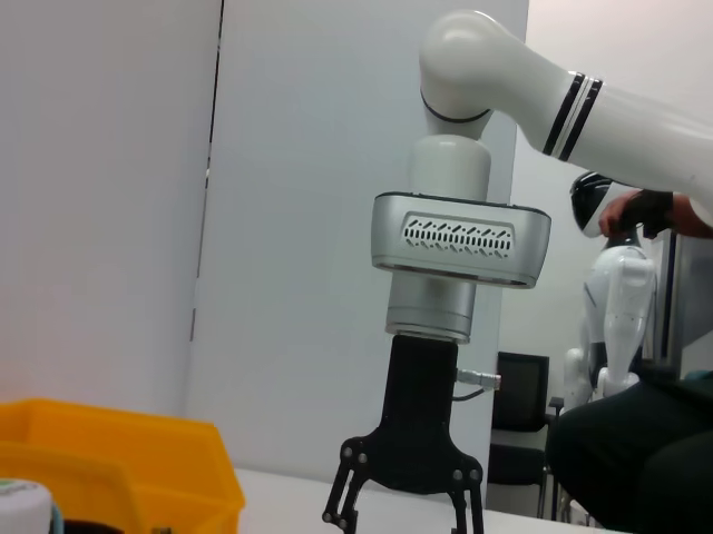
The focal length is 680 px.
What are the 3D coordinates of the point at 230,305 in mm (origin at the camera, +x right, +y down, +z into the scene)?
(-158, 48, 903)

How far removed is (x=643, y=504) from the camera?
0.994m

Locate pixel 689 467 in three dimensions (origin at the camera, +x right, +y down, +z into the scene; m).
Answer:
(0.475, 0.277, 0.956)

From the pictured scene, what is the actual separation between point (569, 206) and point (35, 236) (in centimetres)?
241.7

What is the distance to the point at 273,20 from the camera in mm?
913

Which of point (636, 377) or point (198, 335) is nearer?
point (198, 335)

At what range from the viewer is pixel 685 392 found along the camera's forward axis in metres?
1.187

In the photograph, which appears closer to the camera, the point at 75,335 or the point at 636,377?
the point at 75,335

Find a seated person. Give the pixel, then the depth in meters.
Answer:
(635,434), 1.141 meters

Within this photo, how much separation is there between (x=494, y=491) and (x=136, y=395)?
2128 mm

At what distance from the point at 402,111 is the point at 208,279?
338mm

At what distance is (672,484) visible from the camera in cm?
95.8

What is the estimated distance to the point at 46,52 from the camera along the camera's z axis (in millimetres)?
610

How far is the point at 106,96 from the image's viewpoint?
2.296 ft

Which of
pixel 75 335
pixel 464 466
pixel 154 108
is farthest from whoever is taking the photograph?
pixel 154 108

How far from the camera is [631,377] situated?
5.965 feet

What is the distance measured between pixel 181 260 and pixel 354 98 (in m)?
0.307

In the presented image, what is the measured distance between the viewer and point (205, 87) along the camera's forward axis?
906mm
